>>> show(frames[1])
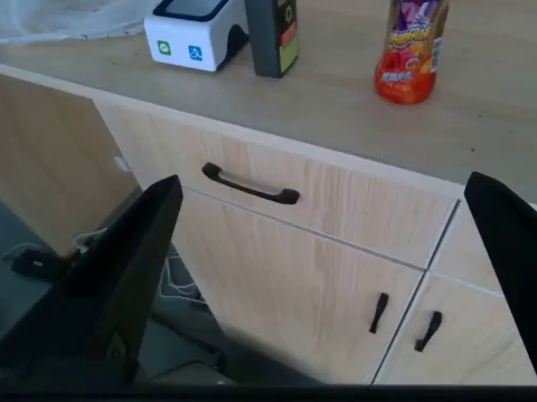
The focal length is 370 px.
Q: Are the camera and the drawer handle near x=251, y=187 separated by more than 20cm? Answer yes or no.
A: yes
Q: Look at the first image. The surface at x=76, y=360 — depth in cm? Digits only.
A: 6.4
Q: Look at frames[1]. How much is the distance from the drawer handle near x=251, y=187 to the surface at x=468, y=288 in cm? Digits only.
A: 28.4
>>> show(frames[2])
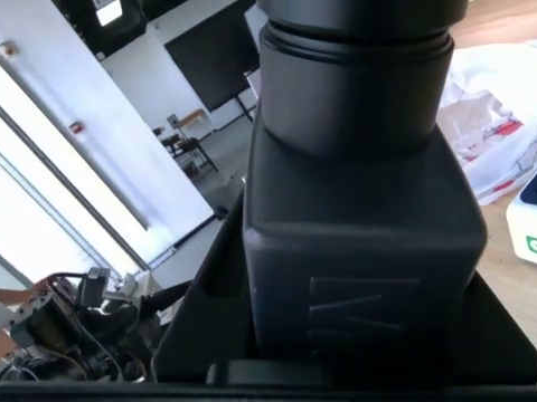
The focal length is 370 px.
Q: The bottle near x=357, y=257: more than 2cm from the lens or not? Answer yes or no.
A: yes
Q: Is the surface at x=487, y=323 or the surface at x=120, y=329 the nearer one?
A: surface at x=487, y=323
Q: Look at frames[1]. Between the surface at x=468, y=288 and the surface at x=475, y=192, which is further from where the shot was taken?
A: surface at x=468, y=288
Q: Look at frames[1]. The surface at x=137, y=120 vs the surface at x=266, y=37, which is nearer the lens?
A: surface at x=266, y=37
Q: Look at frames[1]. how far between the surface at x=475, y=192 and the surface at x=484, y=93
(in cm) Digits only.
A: 33.4
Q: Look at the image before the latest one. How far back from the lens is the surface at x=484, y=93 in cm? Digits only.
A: 38.1
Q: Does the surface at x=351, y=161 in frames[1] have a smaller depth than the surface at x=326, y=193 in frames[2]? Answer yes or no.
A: no
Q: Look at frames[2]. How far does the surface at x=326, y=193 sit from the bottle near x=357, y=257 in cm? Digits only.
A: 1.1
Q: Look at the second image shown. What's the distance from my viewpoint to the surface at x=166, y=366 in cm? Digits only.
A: 6.8
